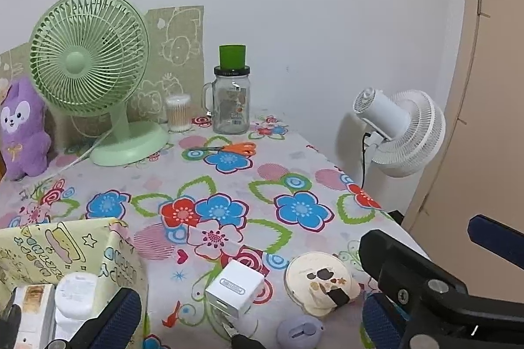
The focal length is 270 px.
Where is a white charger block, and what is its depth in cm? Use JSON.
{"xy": [233, 291], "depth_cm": 24.0}
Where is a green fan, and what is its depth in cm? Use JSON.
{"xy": [88, 46], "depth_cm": 27.3}
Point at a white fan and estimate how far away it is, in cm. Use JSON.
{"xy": [410, 123], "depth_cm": 63.1}
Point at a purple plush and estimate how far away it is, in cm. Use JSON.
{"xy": [25, 142], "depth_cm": 39.2}
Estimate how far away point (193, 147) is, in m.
0.50
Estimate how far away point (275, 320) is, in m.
0.24
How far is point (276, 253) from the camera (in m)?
0.31
